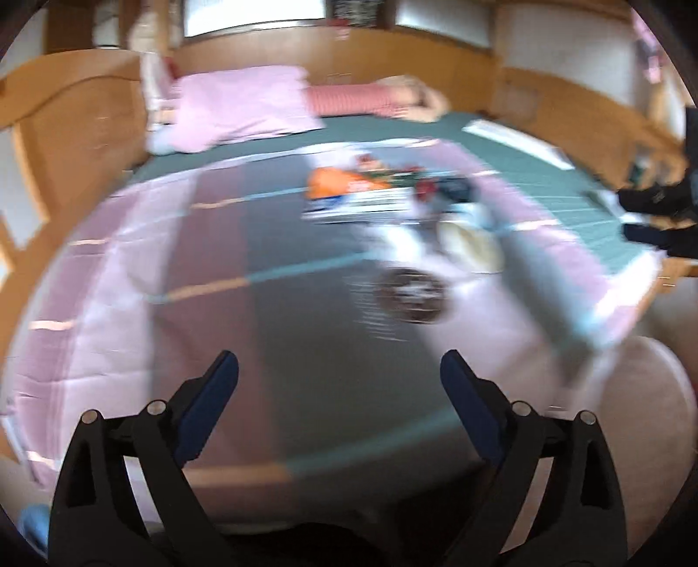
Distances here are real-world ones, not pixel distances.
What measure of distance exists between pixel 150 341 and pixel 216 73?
1.04 m

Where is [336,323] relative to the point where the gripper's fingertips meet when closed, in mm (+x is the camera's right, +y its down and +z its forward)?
(-1, 5, 120)

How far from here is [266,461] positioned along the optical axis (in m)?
0.16

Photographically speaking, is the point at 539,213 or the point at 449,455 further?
the point at 539,213

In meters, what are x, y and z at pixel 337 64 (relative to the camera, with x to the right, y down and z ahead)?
(-0.006, -1.111, 1.052)

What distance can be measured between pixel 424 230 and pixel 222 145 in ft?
2.26

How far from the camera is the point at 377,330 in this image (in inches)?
9.63

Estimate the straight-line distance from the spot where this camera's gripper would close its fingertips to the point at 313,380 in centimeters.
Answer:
9.4

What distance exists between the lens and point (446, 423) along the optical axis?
182mm

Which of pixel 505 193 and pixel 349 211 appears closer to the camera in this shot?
pixel 349 211

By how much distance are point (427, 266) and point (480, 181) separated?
0.34 meters

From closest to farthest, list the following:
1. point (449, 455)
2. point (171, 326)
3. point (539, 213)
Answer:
point (449, 455)
point (171, 326)
point (539, 213)

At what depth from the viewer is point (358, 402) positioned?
197mm

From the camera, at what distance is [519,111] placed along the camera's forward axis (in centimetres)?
113.3

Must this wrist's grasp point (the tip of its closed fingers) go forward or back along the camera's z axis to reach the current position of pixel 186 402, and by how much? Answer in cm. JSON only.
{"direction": "back", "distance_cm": 6.0}

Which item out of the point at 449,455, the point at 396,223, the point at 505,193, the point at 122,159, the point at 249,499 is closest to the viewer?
the point at 249,499

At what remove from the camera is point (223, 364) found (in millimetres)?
97

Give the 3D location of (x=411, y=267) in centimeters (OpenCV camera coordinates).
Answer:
(8.5, -1.6, 30.6)

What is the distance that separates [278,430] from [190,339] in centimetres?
12.5

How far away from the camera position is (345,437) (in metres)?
0.18

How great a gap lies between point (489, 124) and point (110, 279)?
165.0 centimetres

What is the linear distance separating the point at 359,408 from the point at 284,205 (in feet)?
1.06

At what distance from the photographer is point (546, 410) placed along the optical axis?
0.575ft

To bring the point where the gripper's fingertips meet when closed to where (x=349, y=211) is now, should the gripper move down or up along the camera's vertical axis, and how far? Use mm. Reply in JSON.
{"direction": "up", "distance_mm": 122}

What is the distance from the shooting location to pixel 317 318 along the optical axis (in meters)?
0.25

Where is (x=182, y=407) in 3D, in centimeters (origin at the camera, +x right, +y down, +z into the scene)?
(-4.9, 4.0, 6.8)

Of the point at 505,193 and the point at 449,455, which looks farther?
the point at 505,193
